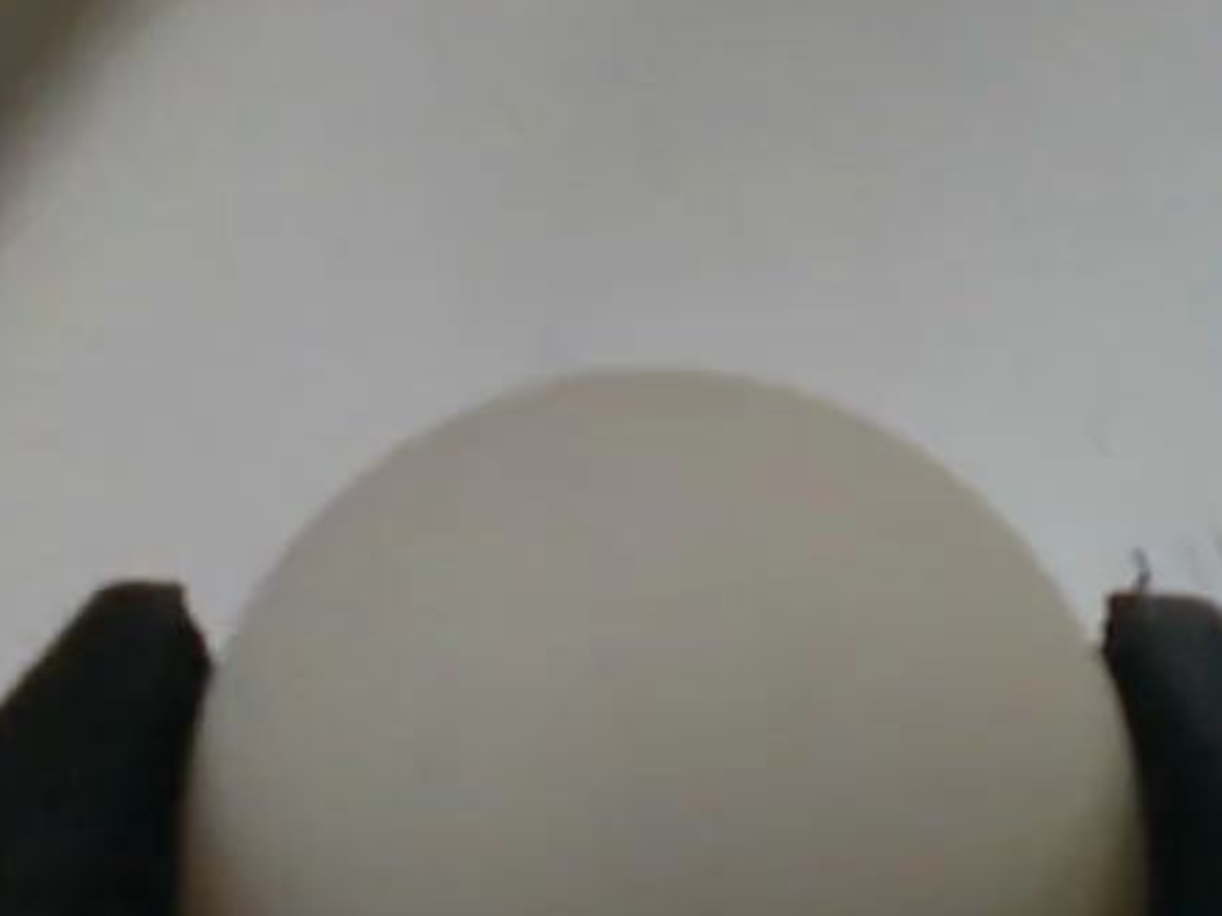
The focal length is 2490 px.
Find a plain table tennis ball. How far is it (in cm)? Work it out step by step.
Location: (668, 798)
Edge pixels: (197, 747), (1124, 747)
Apparent size = 1124 - 197 = 927 px
Actual size ≈ 3.7 cm
Distance from the camera = focal length × actual size / apparent size = 2490 × 3.7 / 927 = 9.9 cm
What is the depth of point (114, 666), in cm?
10.6
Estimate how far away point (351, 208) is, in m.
0.250
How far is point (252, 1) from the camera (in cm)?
25.3
